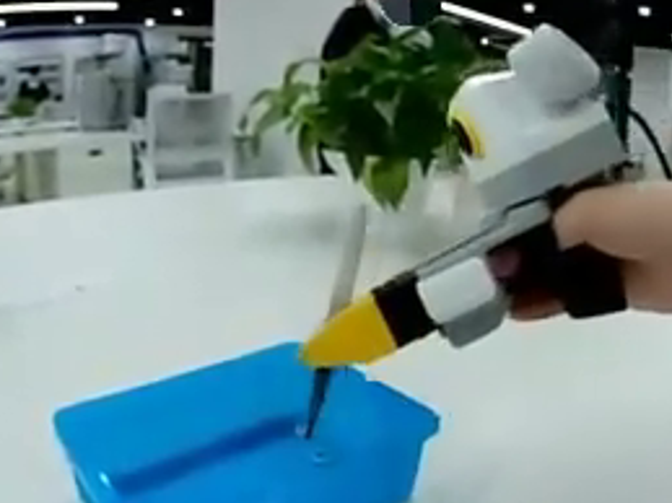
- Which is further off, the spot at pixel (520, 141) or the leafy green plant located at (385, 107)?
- The leafy green plant located at (385, 107) is more distant.
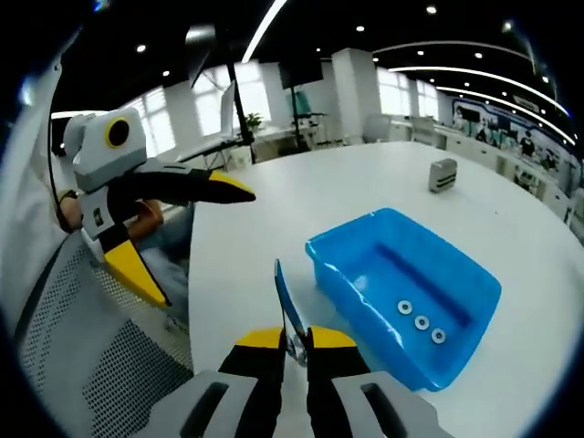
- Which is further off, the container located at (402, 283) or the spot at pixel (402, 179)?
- The spot at pixel (402, 179) is more distant.
